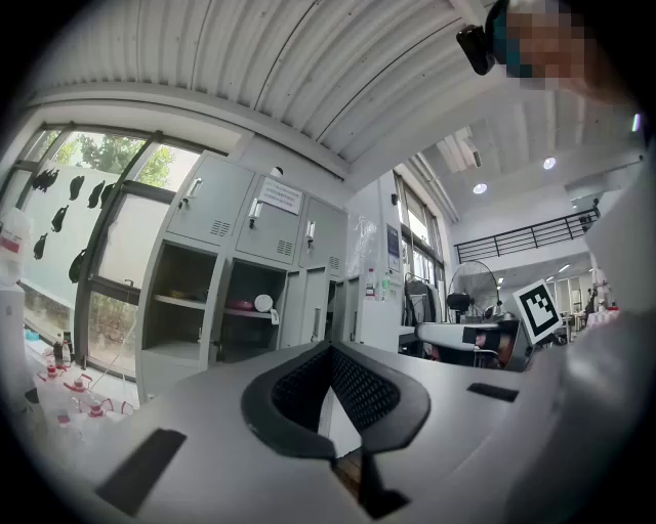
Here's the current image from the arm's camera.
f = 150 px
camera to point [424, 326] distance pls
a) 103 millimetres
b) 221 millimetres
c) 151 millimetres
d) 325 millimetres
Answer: c
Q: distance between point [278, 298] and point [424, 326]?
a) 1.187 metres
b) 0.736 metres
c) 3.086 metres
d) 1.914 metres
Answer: b
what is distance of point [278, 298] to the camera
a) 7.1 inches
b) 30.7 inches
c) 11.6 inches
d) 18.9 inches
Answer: b
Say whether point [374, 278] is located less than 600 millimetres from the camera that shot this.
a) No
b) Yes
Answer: a
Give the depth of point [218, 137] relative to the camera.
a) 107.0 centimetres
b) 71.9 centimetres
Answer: a
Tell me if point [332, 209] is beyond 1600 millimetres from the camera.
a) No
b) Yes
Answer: a
